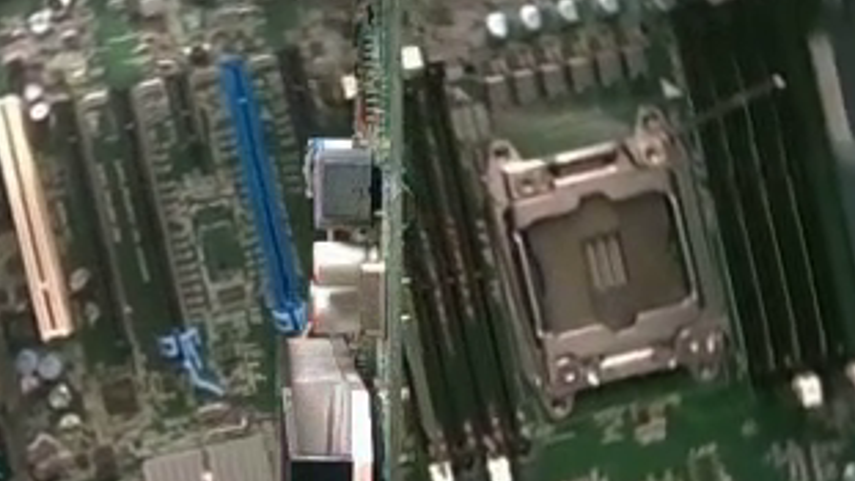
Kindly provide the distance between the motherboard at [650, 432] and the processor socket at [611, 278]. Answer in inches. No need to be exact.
~2 inches
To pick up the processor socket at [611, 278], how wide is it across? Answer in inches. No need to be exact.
~3 inches
